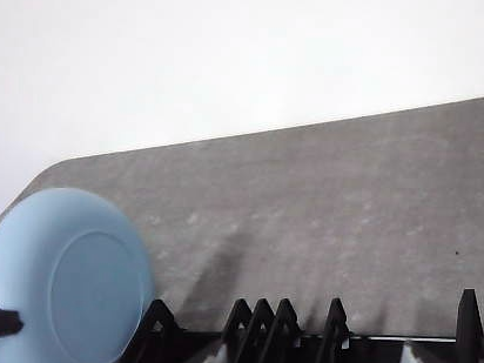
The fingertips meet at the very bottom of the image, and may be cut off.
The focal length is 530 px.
Question: What is the projected distance from the fingertips to the blue plate seen at x=65, y=296 along the approach direction (m)?
Answer: 0.255

Question: Left or right: where is the blue plate seen at x=65, y=296 relative to the jaws?
Answer: left

